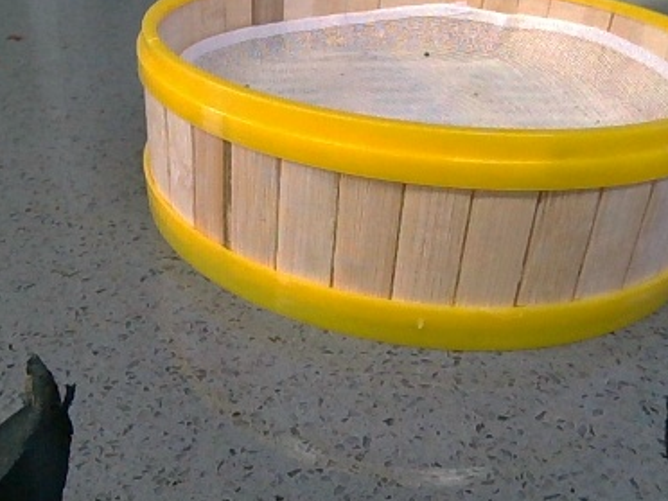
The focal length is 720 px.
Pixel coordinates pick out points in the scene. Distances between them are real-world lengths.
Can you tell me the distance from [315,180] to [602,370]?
0.322 feet

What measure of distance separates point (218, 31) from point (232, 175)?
0.14m

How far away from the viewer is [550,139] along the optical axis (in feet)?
0.60

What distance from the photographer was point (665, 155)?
193 mm

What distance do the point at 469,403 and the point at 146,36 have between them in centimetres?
15.4

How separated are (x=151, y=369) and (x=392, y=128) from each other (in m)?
0.09

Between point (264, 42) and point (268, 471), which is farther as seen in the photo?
point (264, 42)

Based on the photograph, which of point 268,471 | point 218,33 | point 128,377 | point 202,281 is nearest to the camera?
point 268,471

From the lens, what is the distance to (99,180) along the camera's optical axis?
28.7 cm

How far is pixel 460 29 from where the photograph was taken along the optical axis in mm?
368

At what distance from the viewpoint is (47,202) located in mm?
268

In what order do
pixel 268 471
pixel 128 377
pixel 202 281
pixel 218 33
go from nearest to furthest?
pixel 268 471, pixel 128 377, pixel 202 281, pixel 218 33

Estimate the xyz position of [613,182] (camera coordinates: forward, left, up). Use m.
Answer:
(0.189, -0.072, 0.018)

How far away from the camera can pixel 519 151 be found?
0.18 meters

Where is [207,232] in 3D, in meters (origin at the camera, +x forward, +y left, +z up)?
(0.222, 0.040, 0.006)

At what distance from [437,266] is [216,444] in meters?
0.07

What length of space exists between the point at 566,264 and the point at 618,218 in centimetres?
1.8

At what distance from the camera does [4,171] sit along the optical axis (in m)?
0.29

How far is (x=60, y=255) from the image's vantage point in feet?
0.78

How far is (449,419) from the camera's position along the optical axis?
185 mm

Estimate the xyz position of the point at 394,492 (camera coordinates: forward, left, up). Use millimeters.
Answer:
(163, -14, -55)

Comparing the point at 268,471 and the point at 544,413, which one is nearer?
the point at 268,471

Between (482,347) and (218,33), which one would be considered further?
(218,33)
